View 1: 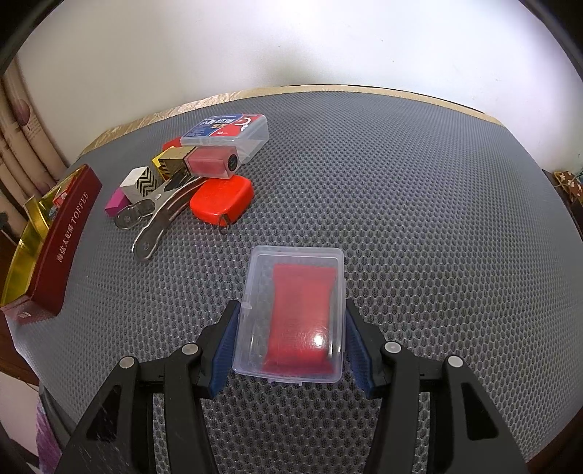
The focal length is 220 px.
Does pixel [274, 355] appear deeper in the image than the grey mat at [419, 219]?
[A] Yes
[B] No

[B] No

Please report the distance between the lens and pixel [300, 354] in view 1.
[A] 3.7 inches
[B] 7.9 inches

[A] 3.7 inches

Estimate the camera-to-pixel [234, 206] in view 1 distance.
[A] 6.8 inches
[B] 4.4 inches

[A] 6.8 inches

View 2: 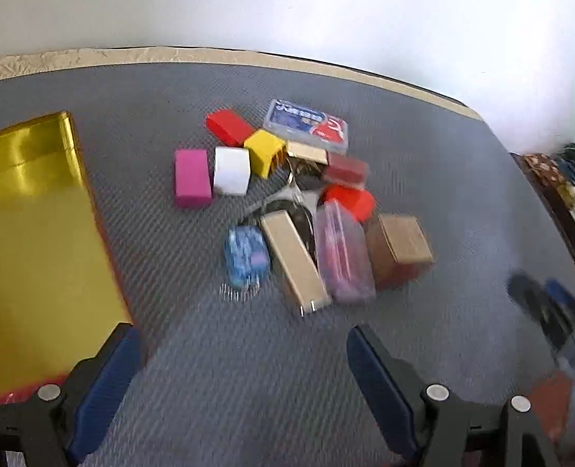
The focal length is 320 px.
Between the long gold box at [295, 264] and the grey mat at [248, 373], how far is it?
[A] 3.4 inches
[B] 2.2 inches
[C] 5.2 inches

[A] 3.4 inches

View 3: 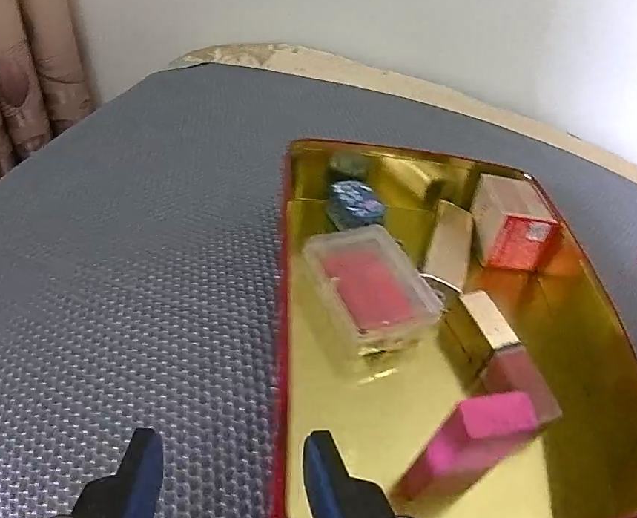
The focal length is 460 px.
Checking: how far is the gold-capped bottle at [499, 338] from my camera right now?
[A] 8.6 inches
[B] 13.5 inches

[A] 8.6 inches

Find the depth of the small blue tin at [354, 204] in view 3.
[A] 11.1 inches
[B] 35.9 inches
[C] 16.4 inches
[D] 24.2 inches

[A] 11.1 inches

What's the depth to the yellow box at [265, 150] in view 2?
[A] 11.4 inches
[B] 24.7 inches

[A] 11.4 inches

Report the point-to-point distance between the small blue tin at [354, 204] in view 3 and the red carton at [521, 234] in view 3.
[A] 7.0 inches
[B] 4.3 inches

[B] 4.3 inches

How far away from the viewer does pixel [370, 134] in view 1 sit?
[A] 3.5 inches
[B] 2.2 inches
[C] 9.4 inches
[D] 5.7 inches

[C] 9.4 inches

